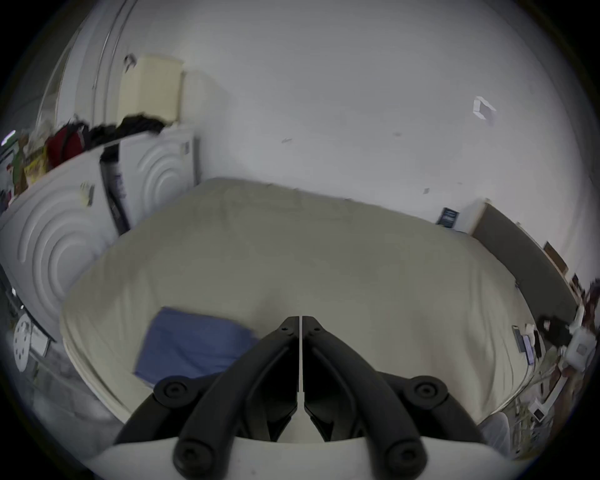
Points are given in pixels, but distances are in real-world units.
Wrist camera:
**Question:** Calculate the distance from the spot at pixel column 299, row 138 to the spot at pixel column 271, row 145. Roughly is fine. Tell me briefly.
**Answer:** About 6 inches.

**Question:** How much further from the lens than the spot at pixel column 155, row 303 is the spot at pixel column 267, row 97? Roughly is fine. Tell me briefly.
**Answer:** Depth difference is 14 inches.

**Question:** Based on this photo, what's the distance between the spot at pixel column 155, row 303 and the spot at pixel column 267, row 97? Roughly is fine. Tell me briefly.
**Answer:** ~34 inches

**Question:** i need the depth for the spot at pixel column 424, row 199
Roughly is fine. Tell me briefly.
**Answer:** Roughly 28 inches.

